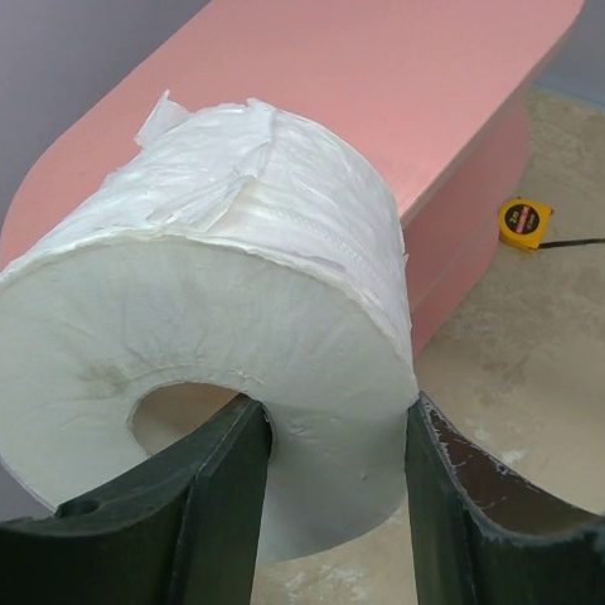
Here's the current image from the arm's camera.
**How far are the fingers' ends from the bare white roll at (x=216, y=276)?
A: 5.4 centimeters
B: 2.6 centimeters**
A

